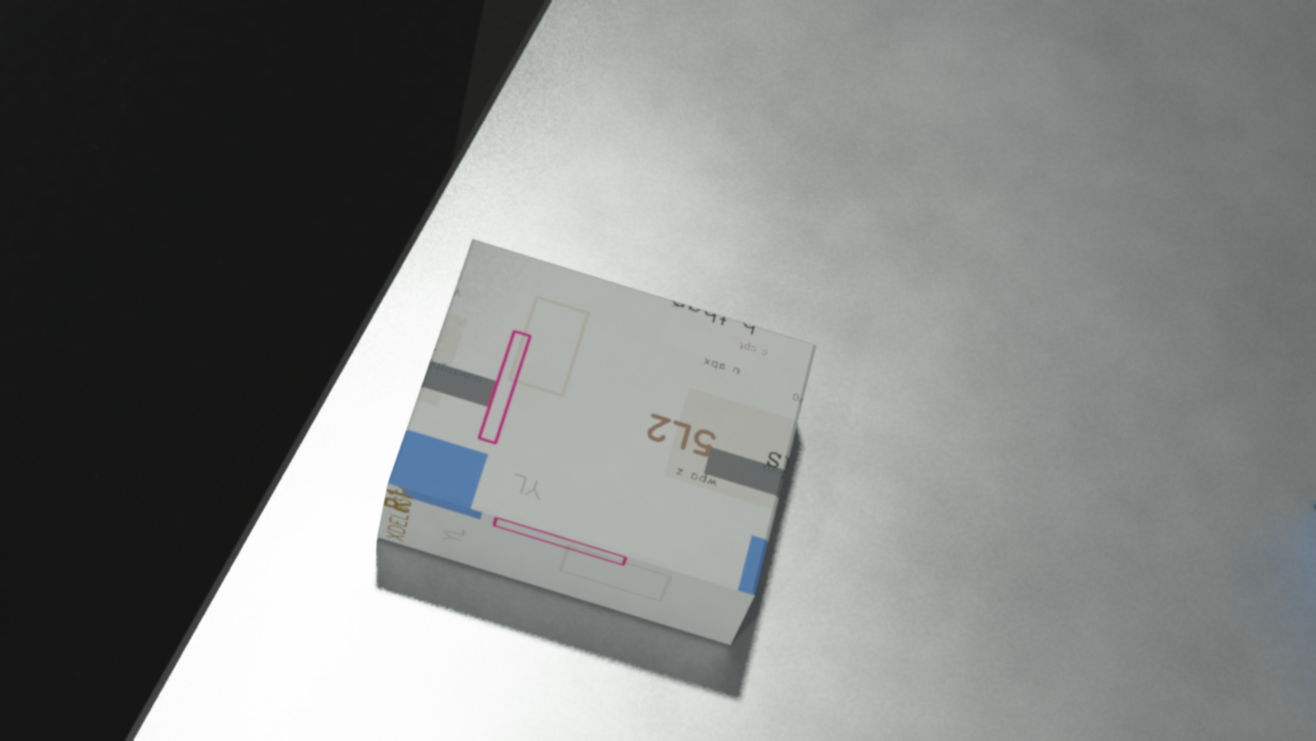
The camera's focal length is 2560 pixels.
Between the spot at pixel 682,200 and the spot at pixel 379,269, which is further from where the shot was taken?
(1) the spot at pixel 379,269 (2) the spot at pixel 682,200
(1)
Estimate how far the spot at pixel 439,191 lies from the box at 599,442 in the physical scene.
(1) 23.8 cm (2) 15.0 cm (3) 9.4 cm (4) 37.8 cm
(3)
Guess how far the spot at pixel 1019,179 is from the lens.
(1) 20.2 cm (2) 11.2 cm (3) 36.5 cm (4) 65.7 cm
(4)
